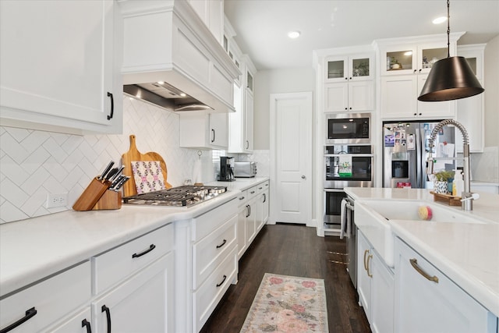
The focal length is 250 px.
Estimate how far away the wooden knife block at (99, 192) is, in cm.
142.8
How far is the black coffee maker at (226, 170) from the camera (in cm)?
358.0
